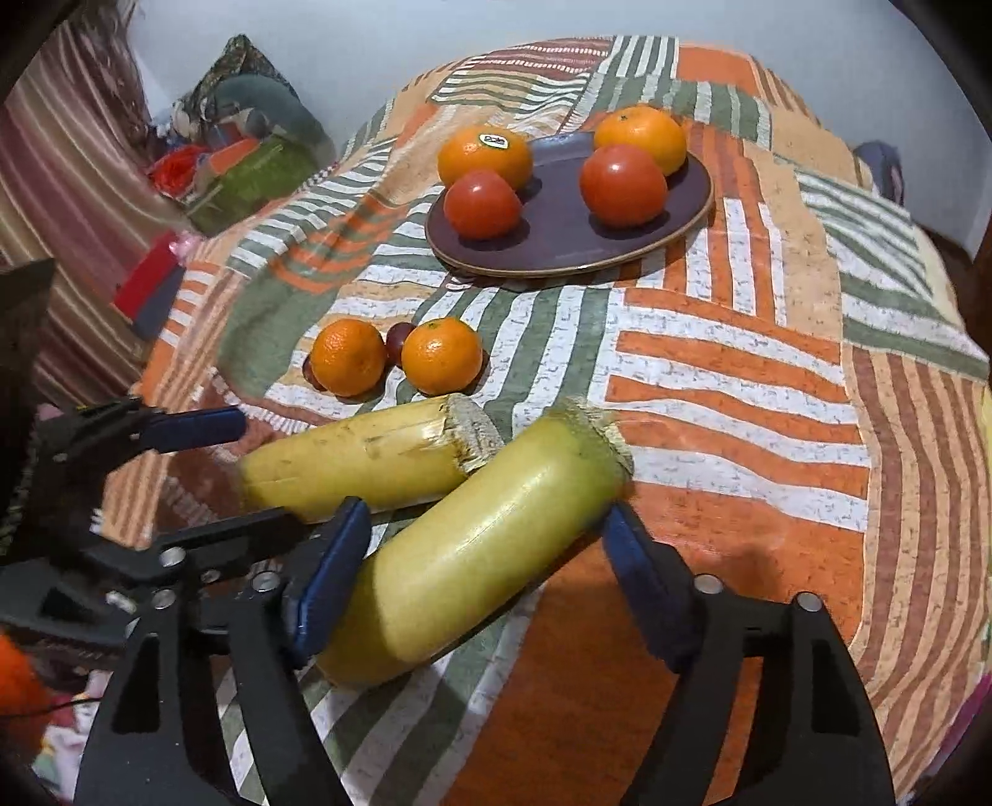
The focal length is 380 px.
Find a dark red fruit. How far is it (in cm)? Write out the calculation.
Pixel: (397, 328)
Endpoints: (390, 361), (403, 322)
Size in pixels = sqrt((403 - 390)**2 + (361 - 322)**2) = 41 px
Physical size ~ 2.0 cm
Distance = focal length * physical size / size in pixels = 380 * 2.0 / 41 = 18.5 cm
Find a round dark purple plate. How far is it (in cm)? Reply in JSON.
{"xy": [556, 239], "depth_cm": 20.4}
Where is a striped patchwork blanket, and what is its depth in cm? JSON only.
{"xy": [790, 373], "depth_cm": 12.3}
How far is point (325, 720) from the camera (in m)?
0.091
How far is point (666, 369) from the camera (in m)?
0.140
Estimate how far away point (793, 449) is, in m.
0.106
